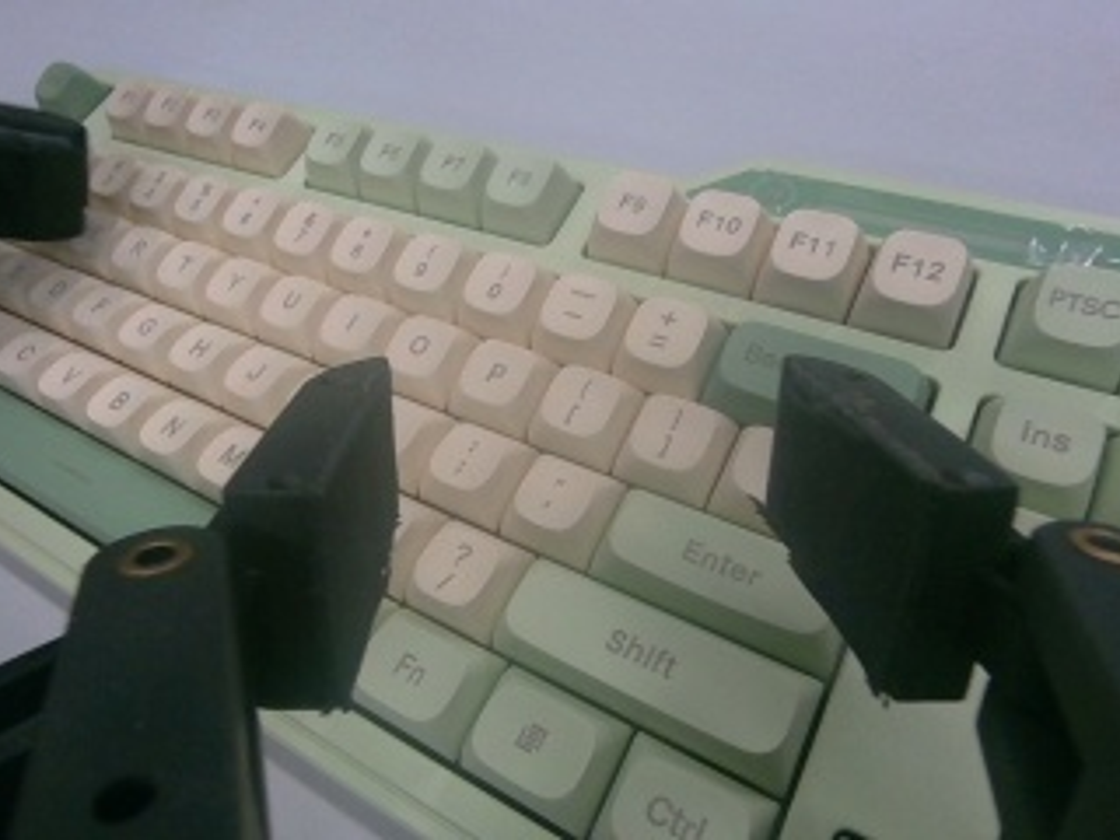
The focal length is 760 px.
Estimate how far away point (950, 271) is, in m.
0.13
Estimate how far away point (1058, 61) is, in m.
0.21
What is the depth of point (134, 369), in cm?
18.5
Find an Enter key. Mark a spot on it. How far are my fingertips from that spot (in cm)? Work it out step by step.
Where the fingertips would meet: pixel (591, 464), depth ≈ 11.2 cm
Enter key: pixel (719, 565), depth ≈ 12.3 cm
Forward = object depth - fingertip depth = 12.3 - 11.2 = 1.1 cm
Right of the fingertips ≈ 2.2 cm
Down from the fingertips ≈ 1.7 cm
Distance = √(forward² + right² + down²) = √(1.1² + 2.2² + 1.7²) = 3.0 cm
